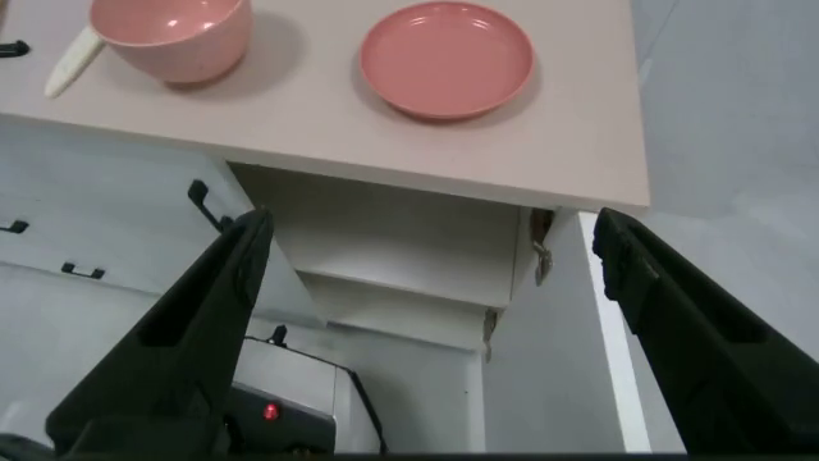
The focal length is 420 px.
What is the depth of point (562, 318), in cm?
39.2
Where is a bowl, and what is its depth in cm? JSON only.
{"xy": [195, 36], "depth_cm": 35.3}
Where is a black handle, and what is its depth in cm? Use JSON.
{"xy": [197, 191], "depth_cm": 47.8}
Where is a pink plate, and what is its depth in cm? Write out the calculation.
Pixel: (448, 56)
Endpoints: (360, 60), (532, 60)
Span in pixels = 532 - 360 = 172 px
Physical span: about 16.6 cm
Depth = focal length * physical span / span in pixels = 420 * 16.6 / 172 = 40.5 cm
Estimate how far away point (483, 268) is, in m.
0.693
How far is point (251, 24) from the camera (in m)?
0.408
